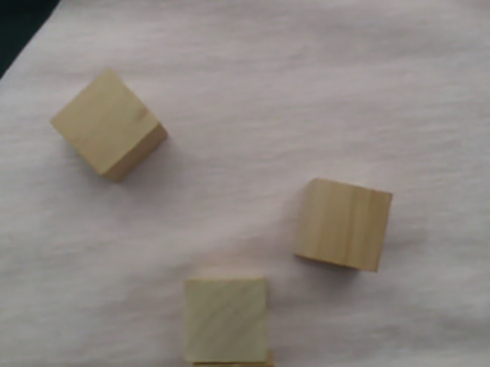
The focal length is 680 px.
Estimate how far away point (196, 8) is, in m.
0.286
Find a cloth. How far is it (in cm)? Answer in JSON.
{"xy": [408, 64], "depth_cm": 28.4}
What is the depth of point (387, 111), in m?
0.283
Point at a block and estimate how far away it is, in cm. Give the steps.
Position in the image: (105, 122)
Opposite edges: (79, 93), (141, 161)
Size in pixels = √((141 − 79)² + (161 − 93)²) = 92 px
Physical size ≈ 3.6 cm
Depth = focal length × physical size ÷ size in pixels = 680 × 3.6 ÷ 92 = 26.6 cm
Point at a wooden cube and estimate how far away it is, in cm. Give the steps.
Position in the image: (226, 304)
Opposite edges: (226, 279), (226, 361)
Size in pixels = 361 − 279 = 82 px
Physical size ≈ 3.0 cm
Depth = focal length × physical size ÷ size in pixels = 680 × 3.0 ÷ 82 = 24.9 cm
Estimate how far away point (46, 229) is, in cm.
28.1
